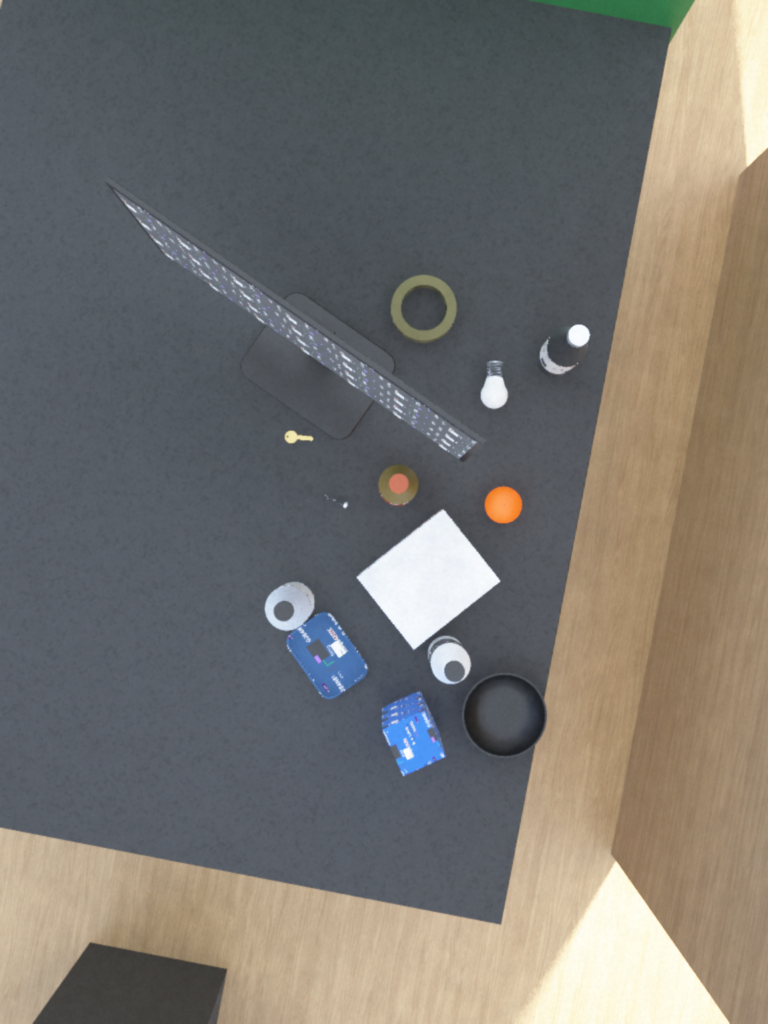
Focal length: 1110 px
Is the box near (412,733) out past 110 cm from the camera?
Yes.

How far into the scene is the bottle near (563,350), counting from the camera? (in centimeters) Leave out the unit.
168

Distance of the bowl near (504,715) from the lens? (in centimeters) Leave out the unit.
184

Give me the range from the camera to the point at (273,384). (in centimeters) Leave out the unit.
184

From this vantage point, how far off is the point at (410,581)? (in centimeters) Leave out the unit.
175

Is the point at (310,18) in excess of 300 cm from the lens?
No.

